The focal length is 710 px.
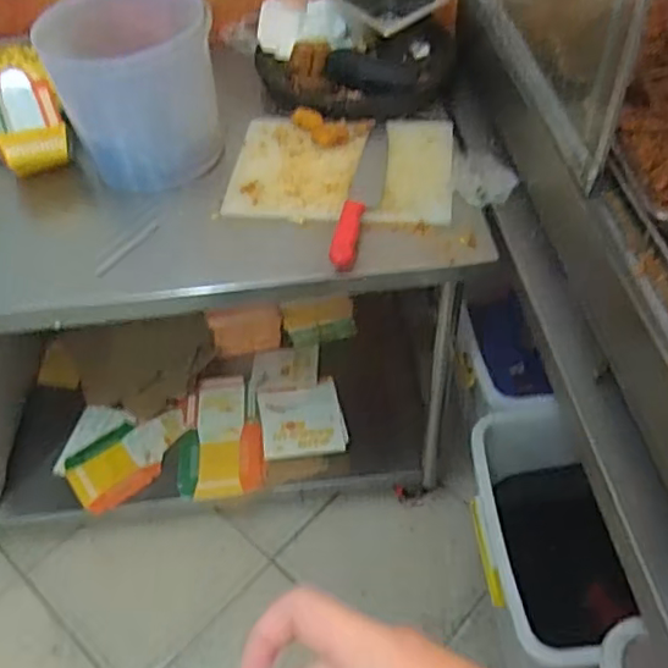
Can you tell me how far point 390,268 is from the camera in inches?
38.38

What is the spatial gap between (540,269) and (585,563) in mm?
518

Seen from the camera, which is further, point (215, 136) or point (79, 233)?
point (79, 233)

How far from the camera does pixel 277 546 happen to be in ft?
5.051

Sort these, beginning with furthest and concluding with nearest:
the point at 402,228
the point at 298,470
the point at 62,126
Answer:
the point at 298,470 → the point at 62,126 → the point at 402,228

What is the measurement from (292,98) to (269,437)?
68.6 cm

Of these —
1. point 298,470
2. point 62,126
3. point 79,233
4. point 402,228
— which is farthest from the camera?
point 298,470

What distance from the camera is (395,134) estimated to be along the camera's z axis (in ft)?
3.721

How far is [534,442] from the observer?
1.186 m

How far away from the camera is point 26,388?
155.4 cm

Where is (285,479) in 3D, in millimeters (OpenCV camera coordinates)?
(-100, 298, 1457)

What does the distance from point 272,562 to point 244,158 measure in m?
0.878

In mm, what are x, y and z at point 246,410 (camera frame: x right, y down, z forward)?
(-192, 168, 1551)

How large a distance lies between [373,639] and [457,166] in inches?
35.05

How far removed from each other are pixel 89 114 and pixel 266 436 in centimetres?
72.9

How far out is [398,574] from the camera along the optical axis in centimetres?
158.3

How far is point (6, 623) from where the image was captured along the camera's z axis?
1480mm

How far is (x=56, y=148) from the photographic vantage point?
1100 millimetres

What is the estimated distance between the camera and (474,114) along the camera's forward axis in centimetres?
117.4

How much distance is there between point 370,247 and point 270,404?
63.2 centimetres

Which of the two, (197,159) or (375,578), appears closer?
(197,159)

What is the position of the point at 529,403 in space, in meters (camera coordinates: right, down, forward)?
(0.324, 0.115, 1.178)

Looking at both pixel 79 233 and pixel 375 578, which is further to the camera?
pixel 375 578
